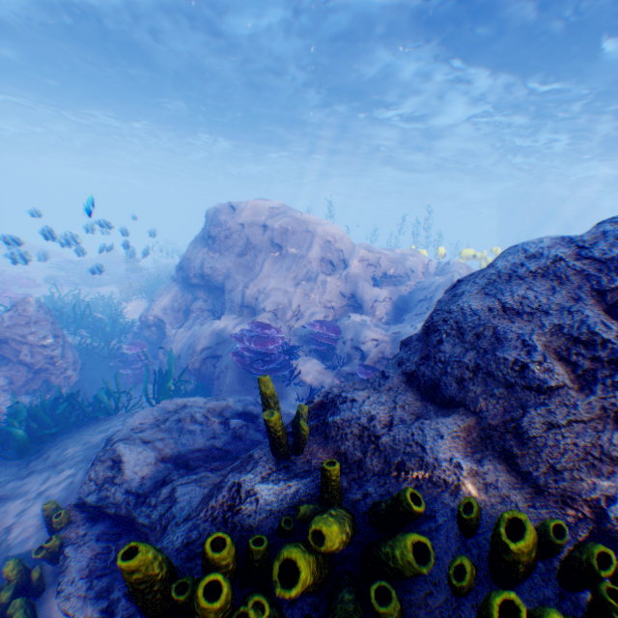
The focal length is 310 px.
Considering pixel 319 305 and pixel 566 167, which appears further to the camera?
pixel 566 167

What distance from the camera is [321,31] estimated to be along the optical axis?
12664 mm

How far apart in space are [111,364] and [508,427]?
1085 centimetres

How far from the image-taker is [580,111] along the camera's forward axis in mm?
16969

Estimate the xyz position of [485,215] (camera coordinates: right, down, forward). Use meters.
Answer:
(35.02, -18.52, 61.41)

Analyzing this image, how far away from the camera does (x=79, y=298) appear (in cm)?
1497

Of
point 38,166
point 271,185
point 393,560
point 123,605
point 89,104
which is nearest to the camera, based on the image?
point 393,560

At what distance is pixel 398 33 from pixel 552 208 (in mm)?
35084

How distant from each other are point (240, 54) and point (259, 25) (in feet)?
8.45

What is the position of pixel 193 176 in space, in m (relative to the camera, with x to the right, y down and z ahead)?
(-18.75, -21.58, 50.22)

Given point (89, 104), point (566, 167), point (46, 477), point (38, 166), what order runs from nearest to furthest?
1. point (46, 477)
2. point (89, 104)
3. point (566, 167)
4. point (38, 166)

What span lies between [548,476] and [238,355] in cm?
615

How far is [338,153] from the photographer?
29297 mm

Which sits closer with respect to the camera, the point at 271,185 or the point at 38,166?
the point at 271,185

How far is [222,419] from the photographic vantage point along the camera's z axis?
4426 millimetres

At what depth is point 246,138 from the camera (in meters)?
27.8

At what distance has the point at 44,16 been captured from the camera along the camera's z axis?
13.6 meters

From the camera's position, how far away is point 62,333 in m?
8.49

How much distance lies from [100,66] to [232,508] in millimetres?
24186

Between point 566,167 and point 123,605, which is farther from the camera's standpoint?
point 566,167

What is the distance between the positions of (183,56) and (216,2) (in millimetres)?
4944

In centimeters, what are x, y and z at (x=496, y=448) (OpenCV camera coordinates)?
(130, 97, 214)

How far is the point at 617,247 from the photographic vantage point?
95.9 inches
